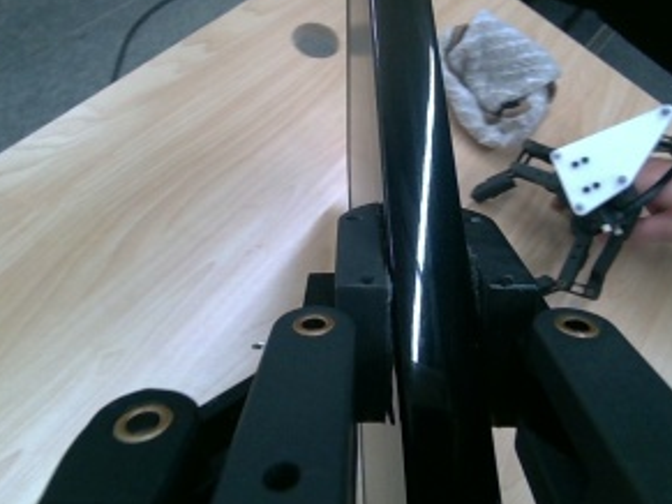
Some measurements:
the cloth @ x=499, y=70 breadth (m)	0.125
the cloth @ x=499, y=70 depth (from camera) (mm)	484
